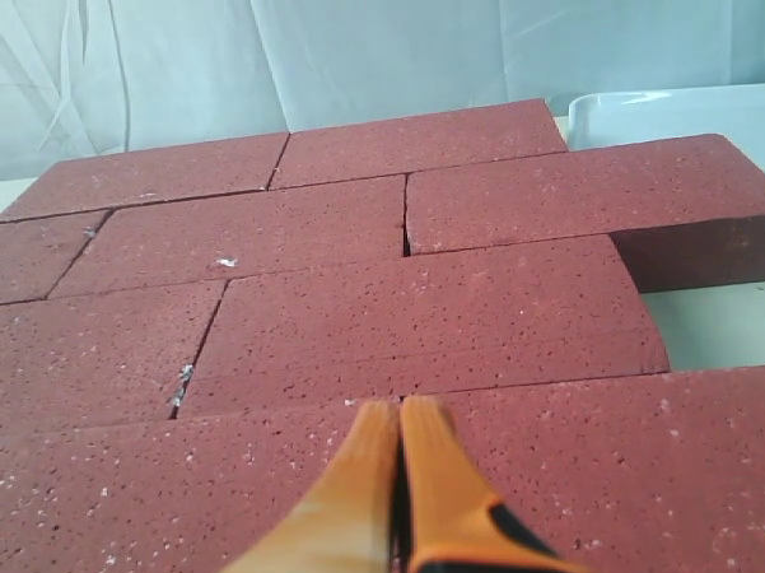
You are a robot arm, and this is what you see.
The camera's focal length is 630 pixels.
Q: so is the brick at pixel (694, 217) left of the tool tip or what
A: No.
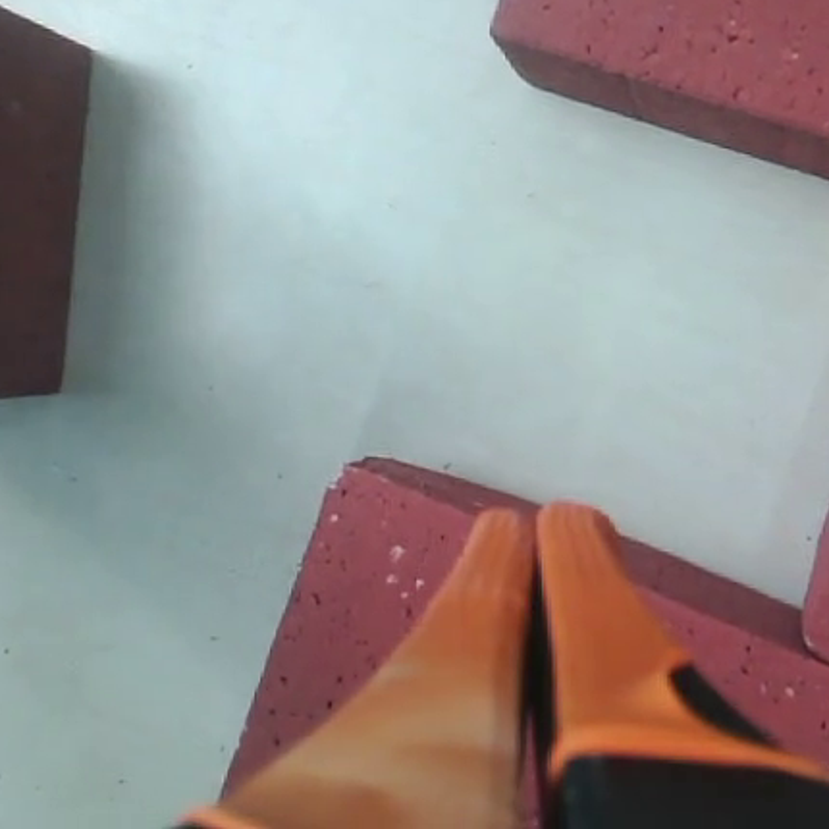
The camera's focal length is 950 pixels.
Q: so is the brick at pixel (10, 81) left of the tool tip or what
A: Yes.
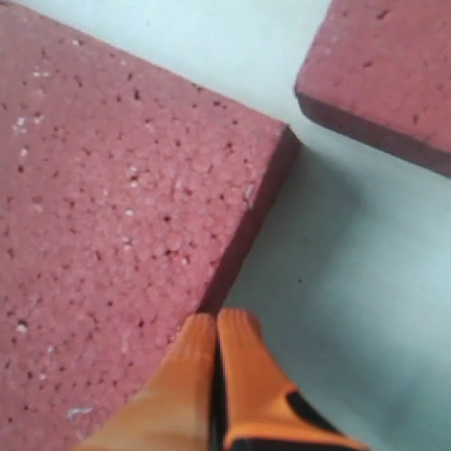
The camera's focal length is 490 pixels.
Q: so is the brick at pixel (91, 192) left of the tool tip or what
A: Yes.
